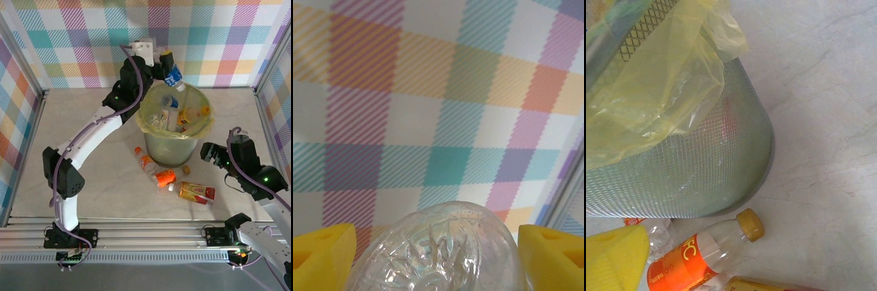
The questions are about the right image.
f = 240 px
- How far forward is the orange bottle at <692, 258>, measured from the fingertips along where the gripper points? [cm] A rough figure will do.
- 12 centimeters.
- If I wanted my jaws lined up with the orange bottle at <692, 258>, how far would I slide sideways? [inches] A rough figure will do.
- 3 inches left.
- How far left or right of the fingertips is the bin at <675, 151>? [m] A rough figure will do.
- 0.06 meters left.
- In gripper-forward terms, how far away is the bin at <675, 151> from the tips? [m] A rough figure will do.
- 0.08 meters.
